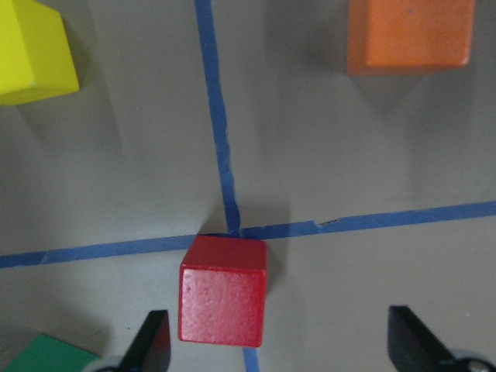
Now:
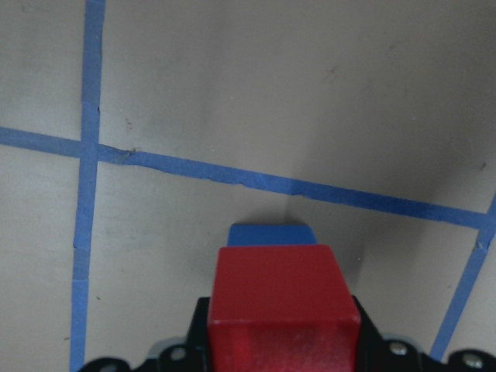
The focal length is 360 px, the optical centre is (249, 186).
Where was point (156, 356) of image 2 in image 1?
on the gripper
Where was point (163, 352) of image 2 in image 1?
on the gripper
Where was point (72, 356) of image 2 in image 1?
out of view
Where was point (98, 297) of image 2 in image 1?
out of view
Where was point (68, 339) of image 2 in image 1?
out of view
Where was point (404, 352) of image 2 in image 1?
on the gripper
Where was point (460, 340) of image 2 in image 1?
out of view
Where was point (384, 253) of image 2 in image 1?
out of view
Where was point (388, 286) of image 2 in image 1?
out of view
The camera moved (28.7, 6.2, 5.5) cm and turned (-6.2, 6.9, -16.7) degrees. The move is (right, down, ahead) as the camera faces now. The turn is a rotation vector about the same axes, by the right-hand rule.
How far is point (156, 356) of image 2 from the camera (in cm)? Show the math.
Same point in image 1: it moves with the camera, so can't triangulate
Depth ≈ 11.0 cm
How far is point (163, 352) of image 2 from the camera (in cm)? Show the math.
Same point in image 1: it moves with the camera, so can't triangulate
Depth ≈ 11.0 cm
